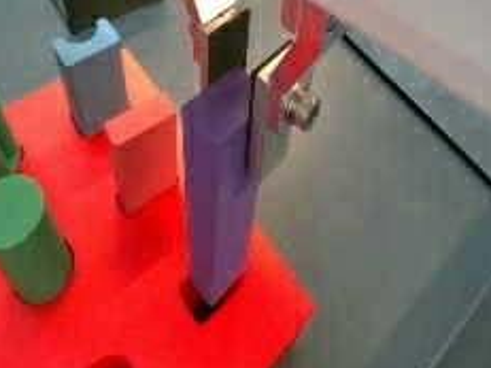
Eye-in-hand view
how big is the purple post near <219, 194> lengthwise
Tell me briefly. It's 9.7 cm long.
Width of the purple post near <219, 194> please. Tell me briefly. That'd be about 3.2 cm.
